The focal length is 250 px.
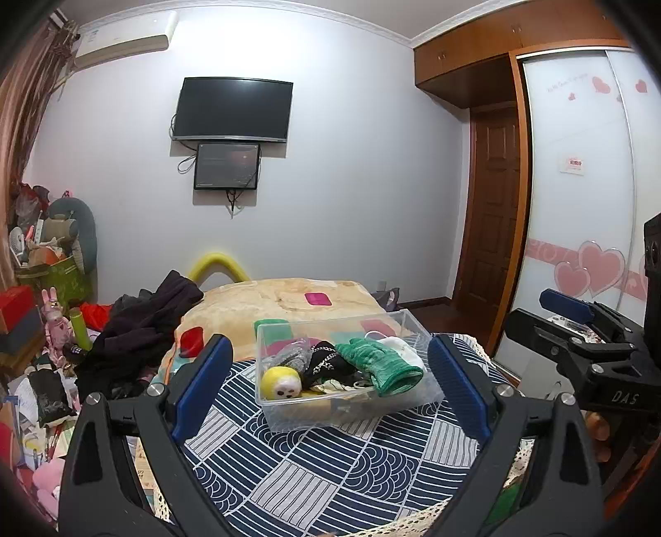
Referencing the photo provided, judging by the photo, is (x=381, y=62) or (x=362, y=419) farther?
(x=381, y=62)

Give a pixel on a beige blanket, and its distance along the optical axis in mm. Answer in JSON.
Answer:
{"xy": [288, 298], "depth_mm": 892}

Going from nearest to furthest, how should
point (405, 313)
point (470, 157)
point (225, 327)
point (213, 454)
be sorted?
point (213, 454), point (405, 313), point (225, 327), point (470, 157)

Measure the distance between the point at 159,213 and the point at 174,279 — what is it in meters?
0.761

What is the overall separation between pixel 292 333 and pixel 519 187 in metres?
2.089

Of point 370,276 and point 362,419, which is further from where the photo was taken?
point 370,276

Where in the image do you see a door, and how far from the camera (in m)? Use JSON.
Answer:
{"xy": [491, 227], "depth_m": 1.879}

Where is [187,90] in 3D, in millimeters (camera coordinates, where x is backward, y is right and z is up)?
(-1091, -883, 1085)

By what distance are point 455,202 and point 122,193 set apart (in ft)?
8.941

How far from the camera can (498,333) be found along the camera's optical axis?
124.2cm

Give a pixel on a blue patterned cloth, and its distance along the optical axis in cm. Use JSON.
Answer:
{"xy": [330, 466], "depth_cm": 22.6}

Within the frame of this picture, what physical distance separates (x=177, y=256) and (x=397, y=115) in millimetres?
1924

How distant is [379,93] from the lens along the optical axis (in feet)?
5.348

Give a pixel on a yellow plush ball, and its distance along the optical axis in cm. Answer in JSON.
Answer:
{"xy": [281, 381], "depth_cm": 26.9}

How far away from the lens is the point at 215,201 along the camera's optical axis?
4.702 feet

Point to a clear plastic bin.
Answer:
(351, 413)

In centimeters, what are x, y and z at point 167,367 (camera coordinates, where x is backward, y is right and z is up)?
(-51.3, -41.9, -25.6)

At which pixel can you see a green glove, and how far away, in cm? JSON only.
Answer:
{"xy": [381, 364], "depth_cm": 28.2}

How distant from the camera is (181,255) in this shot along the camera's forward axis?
1.428 meters

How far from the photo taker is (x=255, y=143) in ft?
4.503

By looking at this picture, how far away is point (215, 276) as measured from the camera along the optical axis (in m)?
1.542

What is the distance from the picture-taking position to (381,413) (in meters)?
0.296

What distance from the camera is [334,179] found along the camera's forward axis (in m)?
1.693
